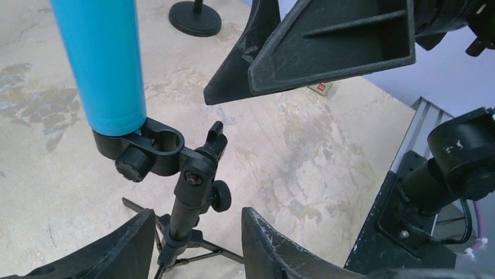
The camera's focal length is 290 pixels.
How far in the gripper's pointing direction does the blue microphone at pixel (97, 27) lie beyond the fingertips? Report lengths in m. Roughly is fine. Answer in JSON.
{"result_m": 0.03}

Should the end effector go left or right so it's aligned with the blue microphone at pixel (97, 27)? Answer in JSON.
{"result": "left"}

